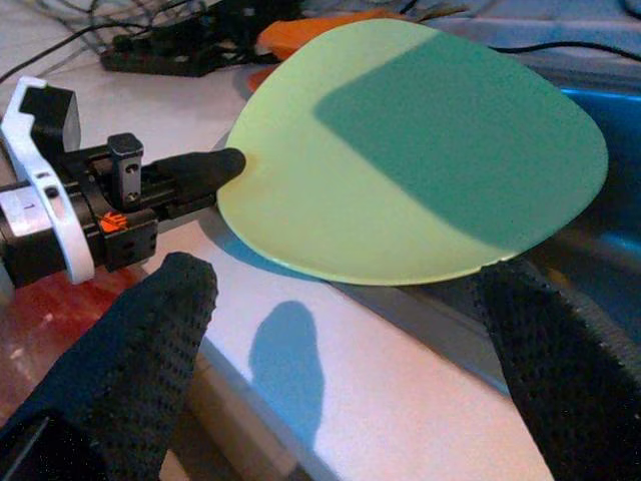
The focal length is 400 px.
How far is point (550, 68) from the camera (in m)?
0.437
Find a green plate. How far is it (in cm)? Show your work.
Pixel: (413, 157)
Opposite edges: (243, 111), (574, 216)
Size in pixels = √((574 - 243)² + (216 - 111)²) = 347 px
Actual size ≈ 22.6 cm
Depth = focal length · actual size / size in pixels = 400 · 22.6 / 347 = 26.1 cm
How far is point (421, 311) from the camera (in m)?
0.202
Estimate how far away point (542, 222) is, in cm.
20.1
